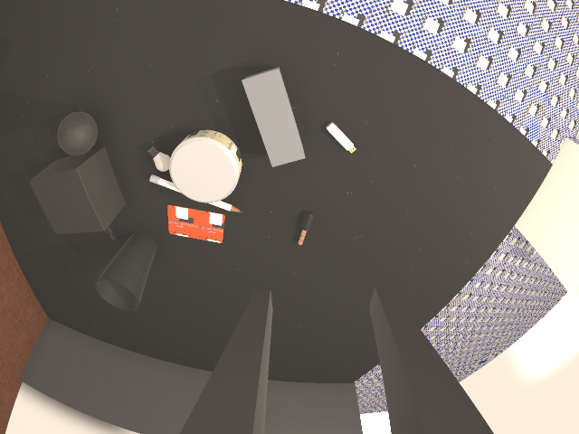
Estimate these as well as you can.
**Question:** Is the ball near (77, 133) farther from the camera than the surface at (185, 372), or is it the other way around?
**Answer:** the surface at (185, 372)

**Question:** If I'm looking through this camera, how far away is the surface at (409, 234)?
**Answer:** approximately 15.7 inches

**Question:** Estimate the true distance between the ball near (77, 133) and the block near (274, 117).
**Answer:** approximately 9.3 inches

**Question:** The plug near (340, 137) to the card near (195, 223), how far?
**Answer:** approximately 9.2 inches

